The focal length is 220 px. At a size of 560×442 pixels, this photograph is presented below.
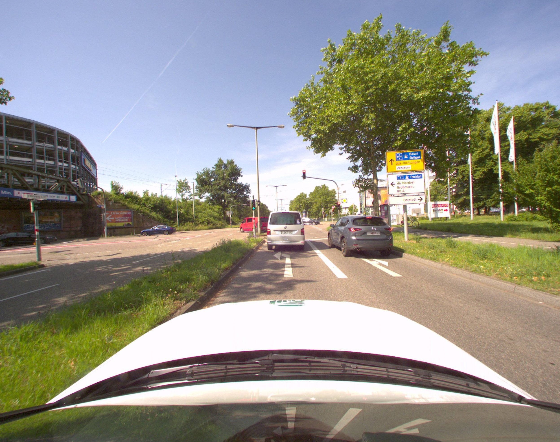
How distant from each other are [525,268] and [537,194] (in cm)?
1138

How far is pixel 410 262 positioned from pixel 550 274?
120 inches

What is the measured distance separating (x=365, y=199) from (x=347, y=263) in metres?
25.3

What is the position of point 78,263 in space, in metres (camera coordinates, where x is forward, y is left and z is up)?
(10.29, 9.32, -1.96)

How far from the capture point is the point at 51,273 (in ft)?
26.9

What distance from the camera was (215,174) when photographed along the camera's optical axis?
67666 millimetres

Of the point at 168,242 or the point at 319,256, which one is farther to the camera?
the point at 168,242

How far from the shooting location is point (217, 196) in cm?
6736

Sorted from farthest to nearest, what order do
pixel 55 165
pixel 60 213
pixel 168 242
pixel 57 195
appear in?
pixel 55 165, pixel 60 213, pixel 57 195, pixel 168 242

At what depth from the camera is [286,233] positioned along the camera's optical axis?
10065mm

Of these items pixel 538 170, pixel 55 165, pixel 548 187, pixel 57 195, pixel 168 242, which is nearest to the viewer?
pixel 548 187

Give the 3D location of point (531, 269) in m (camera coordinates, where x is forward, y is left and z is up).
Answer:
(4.76, -5.61, -1.08)

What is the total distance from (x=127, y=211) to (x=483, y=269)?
42623 mm

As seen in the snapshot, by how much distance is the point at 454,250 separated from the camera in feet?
26.4

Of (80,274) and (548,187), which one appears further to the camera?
(548,187)

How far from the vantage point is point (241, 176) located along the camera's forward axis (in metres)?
72.5

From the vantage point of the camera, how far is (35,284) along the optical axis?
6551 millimetres

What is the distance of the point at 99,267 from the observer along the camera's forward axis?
8793 millimetres

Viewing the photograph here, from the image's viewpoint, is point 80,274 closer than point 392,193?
Yes

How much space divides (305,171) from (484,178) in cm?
4537

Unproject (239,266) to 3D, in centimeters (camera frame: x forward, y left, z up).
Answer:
(712, 131, -144)

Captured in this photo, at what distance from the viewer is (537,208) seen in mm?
11956

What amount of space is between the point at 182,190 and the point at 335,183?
42048mm
